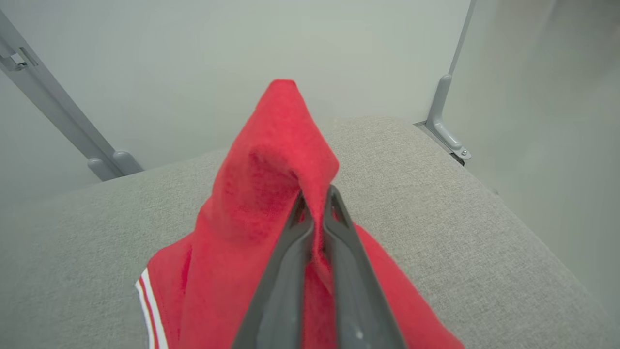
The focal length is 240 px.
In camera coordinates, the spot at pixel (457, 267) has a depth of 22.1 cm.
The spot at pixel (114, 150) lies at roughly 59.2 cm from the camera.
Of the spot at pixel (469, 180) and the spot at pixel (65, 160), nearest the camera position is the spot at pixel (469, 180).
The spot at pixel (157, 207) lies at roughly 27.8 cm from the camera.
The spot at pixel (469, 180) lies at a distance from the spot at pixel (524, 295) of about 14.1 cm.
